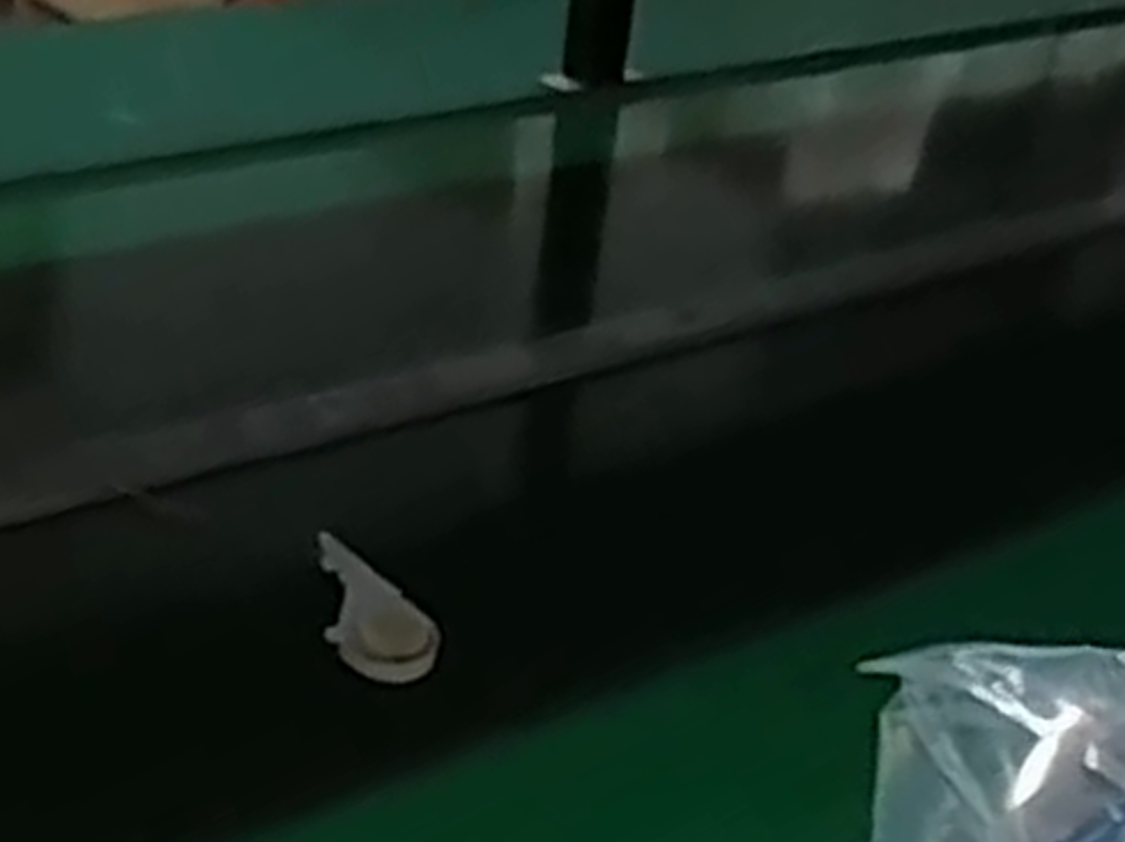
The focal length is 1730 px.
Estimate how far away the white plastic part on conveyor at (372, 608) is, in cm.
80.7
